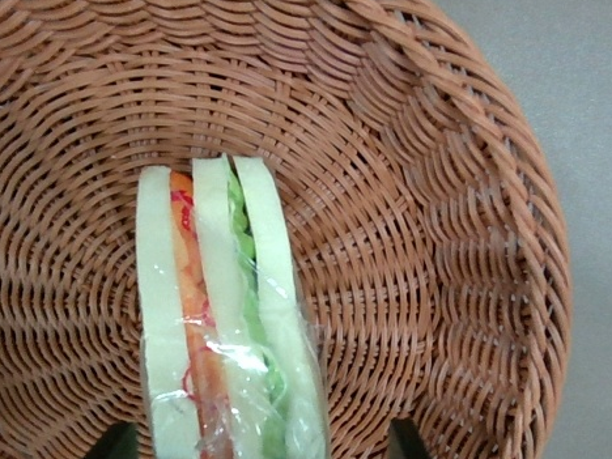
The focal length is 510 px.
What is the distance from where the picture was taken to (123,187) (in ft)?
0.70

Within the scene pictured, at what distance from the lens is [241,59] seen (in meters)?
0.20

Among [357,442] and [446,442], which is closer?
[446,442]

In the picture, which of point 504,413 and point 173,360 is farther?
point 504,413

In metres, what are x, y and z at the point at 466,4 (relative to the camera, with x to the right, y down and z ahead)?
(0.065, -0.091, 0.210)

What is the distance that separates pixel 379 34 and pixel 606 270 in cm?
15.4

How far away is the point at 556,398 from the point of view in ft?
0.57

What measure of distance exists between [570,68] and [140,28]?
0.17 meters

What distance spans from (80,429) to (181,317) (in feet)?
0.41

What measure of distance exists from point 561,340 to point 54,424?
0.22 meters

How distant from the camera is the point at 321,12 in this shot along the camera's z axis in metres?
0.17

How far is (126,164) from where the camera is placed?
210mm

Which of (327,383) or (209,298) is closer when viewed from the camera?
(209,298)

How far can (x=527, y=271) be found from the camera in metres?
0.17

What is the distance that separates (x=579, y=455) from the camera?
242 millimetres

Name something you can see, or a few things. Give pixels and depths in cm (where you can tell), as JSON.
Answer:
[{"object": "reddish-brown wicker basket", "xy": [432, 250], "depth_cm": 21.3}, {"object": "clear-wrapped triangular sandwich", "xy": [237, 382]}]

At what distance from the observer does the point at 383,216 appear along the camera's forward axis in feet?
0.68

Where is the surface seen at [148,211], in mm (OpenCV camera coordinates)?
(-52, -6, 172)
